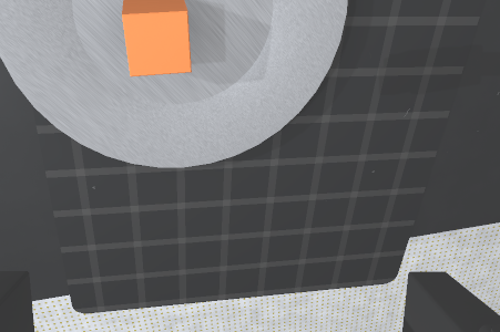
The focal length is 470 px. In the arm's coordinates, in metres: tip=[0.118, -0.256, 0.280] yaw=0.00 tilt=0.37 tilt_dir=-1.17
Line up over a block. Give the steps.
Block: at (156, 35)
Where the gripper would land: (169, 31)
Gap right in the picture ≈ -0.008 m
Gap up in the picture ≈ -0.003 m
Picture right, in the arm's axes = (cos(yaw), sin(yaw)) = (cos(0.00), sin(0.00)) = (1.000, 0.000)
Picture up, in the arm's axes = (-sin(yaw), cos(yaw)) = (0.000, 1.000)
Move = gap right · picture right + gap up · picture up = -0.008 · (1.000, 0.000) + (-0.003) · (0.000, 1.000) = (-0.008, -0.003) m
New position = tip + move = (0.118, -0.256) + (-0.008, -0.003) = (0.110, -0.259) m
Length of the move = √((-0.008)² + (-0.003)²) = 0.009 m
Lined up before moving (within 0.02 m)? 0.009 < 0.02, so yes
